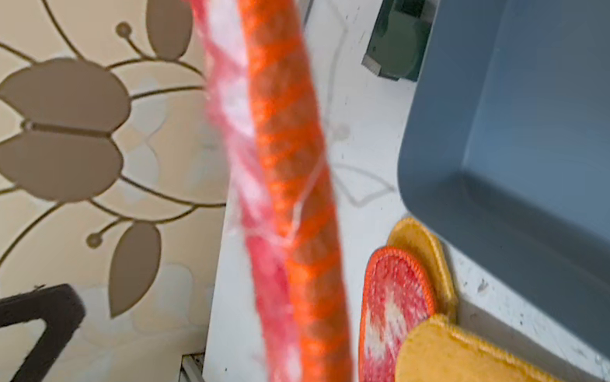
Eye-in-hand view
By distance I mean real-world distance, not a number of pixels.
<question>What distance is there between the spot at pixel <423, 256> and the spot at pixel <402, 77>? Roughly is fine.</question>
<answer>0.10 m</answer>
<question>How far does the spot at pixel <243, 296> lie from the point of view of this shot? Roughly is fine.</question>
<answer>0.56 m</answer>
<question>How far is the spot at pixel <364, 365> from me, looking through this camera? Roughly is fine.</question>
<answer>0.35 m</answer>
<question>how far away is the spot at pixel <531, 166> from the camera in this shot
Roughly is fine.</question>
<answer>0.25 m</answer>
